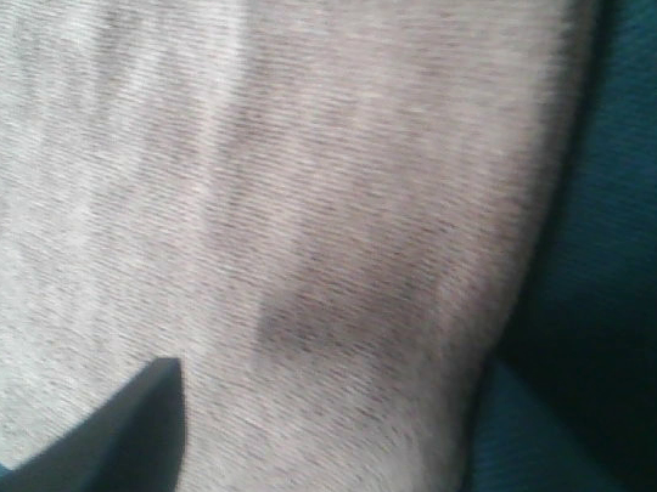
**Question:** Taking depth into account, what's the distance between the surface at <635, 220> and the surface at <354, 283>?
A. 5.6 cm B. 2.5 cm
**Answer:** A

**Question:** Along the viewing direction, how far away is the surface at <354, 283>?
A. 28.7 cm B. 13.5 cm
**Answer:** B

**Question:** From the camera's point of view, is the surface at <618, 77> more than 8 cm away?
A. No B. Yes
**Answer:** B

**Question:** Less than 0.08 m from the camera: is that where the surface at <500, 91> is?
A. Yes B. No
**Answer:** B

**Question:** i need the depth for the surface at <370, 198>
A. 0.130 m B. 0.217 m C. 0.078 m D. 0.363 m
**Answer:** A

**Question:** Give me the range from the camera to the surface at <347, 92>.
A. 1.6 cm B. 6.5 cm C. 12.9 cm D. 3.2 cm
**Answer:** C

